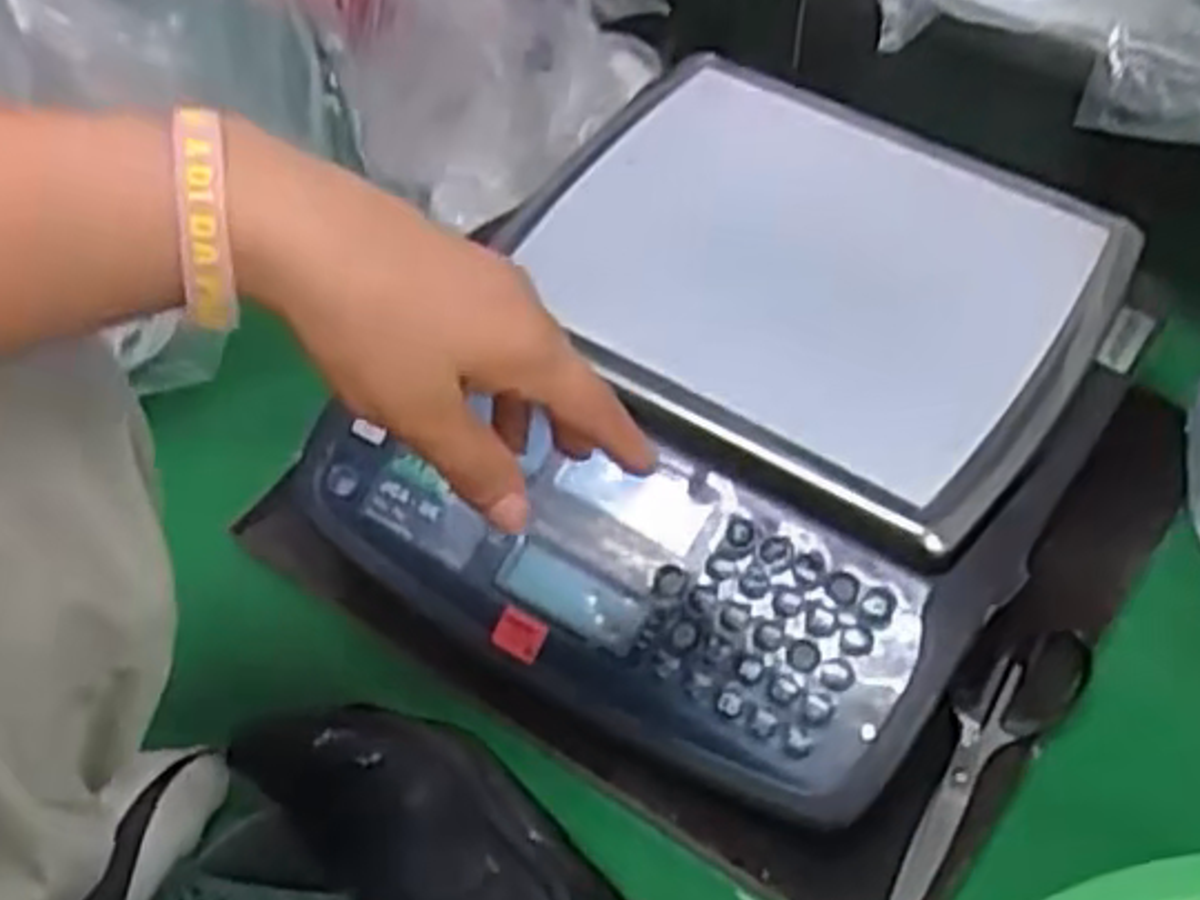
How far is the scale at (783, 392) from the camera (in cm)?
68.8
